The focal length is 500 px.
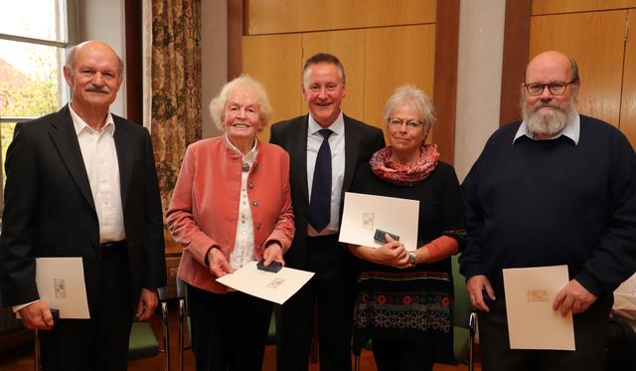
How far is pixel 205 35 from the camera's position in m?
4.39

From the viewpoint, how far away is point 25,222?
5.70ft

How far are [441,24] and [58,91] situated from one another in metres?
3.01

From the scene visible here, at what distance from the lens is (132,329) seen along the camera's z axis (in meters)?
2.53

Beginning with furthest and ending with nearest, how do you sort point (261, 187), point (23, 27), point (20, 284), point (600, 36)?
1. point (23, 27)
2. point (600, 36)
3. point (261, 187)
4. point (20, 284)

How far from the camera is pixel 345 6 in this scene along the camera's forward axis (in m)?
3.86

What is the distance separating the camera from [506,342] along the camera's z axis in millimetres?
1882

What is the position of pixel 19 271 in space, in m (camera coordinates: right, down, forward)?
(-1.03, 0.29, 1.73)

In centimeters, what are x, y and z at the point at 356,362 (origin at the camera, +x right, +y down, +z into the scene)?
(18, 85, 242)

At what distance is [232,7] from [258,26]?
0.28 metres

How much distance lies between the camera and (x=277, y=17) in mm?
4105

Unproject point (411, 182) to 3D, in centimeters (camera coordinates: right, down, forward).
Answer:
(38, -1, 206)

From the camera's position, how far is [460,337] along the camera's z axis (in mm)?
2619

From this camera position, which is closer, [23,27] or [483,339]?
[483,339]

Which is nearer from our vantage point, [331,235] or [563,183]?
[563,183]

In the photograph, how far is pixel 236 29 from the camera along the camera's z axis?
13.9 ft

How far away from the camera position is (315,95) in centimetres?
231

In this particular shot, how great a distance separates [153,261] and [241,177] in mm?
489

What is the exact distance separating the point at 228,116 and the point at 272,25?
2280 mm

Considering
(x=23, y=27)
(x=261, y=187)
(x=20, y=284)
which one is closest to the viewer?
(x=20, y=284)

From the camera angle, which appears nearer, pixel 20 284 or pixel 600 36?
pixel 20 284

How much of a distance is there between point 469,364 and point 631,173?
49.3 inches

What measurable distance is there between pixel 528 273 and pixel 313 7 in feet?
9.47
